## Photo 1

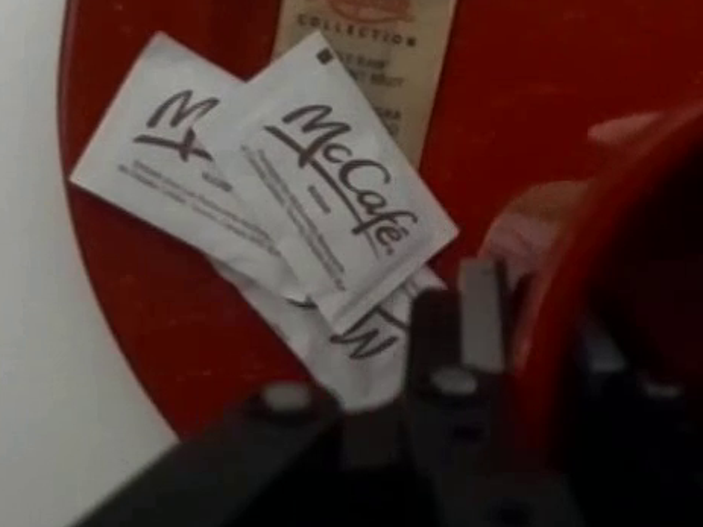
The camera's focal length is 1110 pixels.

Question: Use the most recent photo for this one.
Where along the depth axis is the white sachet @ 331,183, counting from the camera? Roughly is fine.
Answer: The depth is 265 mm.

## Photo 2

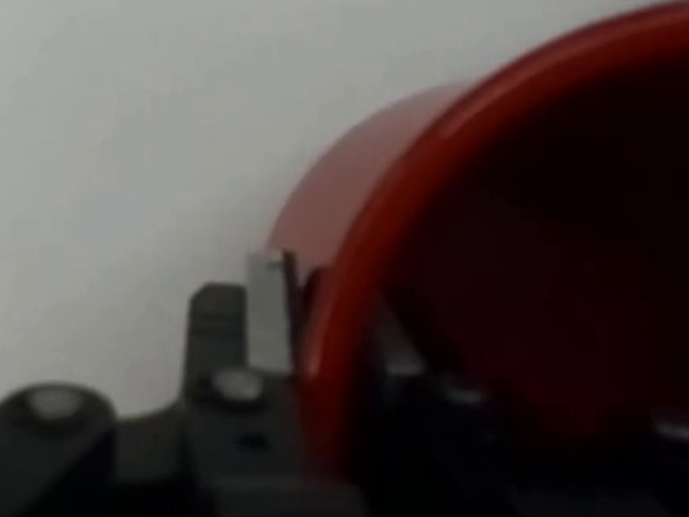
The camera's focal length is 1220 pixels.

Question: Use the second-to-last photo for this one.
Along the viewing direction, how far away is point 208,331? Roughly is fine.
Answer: I'd estimate 272 mm.

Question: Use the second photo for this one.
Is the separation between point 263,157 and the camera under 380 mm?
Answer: Yes

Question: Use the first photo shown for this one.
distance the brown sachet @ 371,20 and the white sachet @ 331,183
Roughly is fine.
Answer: They're about 41 mm apart.

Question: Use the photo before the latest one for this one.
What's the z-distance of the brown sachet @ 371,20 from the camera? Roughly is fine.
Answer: It's 268 mm away.

